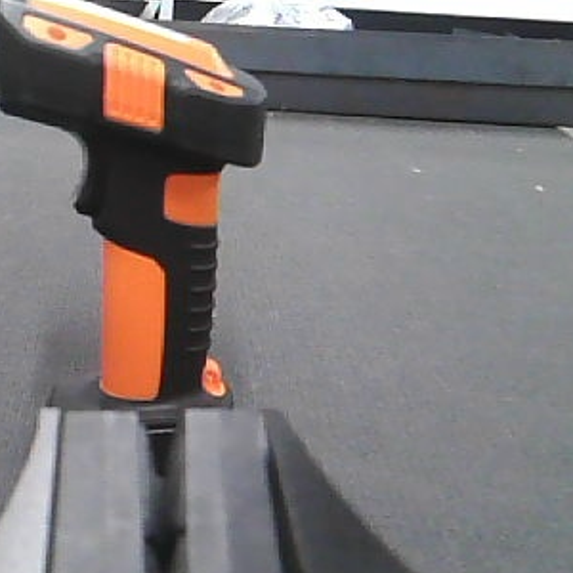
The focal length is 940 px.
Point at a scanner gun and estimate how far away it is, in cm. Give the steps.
Position in the image: (144, 157)
Edge pixels: (130, 16), (130, 398)
Apparent span = 398 - 16 = 382 px
Physical span ~ 15.3 cm
Distance = focal length * physical span / apparent span = 940 * 15.3 / 382 = 37.6 cm
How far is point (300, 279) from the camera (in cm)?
57.8
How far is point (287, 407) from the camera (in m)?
0.439
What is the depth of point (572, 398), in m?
0.461
